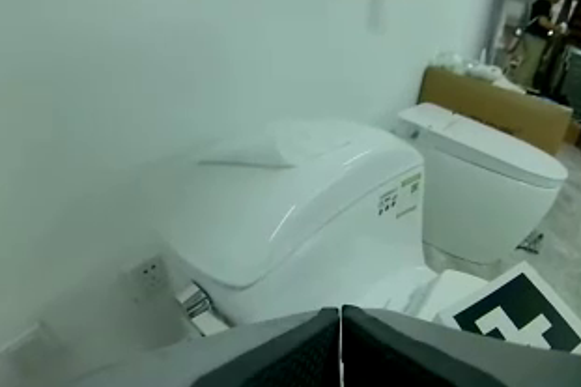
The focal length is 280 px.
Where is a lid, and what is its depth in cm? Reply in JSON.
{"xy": [260, 193], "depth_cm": 25.4}
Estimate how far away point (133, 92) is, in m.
0.351
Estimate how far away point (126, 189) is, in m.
0.389
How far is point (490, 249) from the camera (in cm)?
103.9
